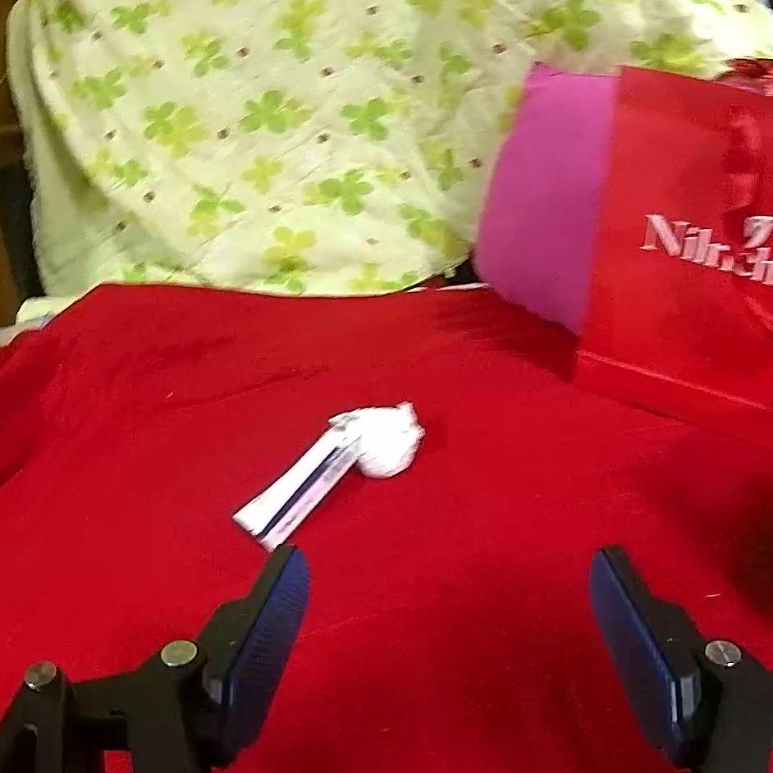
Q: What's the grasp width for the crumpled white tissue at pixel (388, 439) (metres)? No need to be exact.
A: 0.06 metres.
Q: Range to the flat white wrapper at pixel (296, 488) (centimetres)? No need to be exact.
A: 36 centimetres.
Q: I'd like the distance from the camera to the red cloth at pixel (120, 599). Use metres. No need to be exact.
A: 0.30 metres.
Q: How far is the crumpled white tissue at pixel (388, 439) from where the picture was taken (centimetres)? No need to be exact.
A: 40 centimetres.
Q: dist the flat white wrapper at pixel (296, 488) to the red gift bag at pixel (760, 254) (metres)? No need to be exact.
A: 0.44 metres.
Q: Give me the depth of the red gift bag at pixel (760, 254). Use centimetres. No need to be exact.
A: 37 centimetres.
